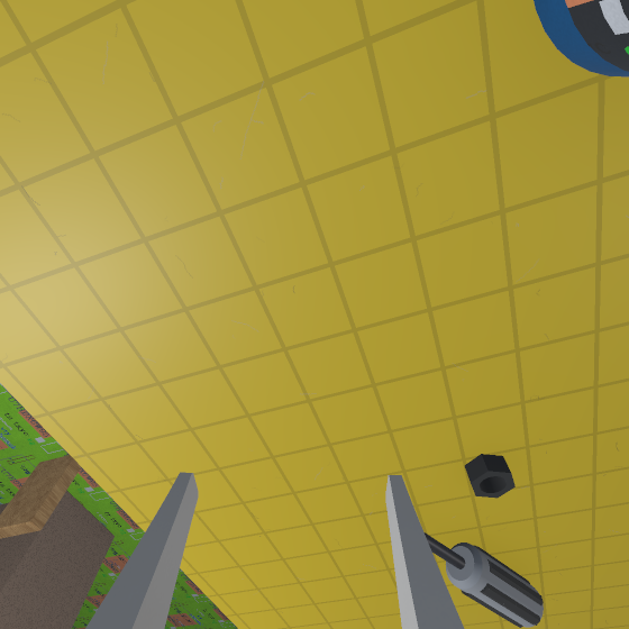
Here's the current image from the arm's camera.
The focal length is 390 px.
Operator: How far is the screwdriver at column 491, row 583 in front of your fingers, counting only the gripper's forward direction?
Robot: 1.1 inches
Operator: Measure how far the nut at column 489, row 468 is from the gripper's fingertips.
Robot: 4.3 inches
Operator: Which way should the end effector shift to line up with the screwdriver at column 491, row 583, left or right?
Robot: right
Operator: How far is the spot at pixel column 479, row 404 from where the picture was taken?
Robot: 7.0 inches
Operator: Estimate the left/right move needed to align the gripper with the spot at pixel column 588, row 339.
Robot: right 4.6 inches
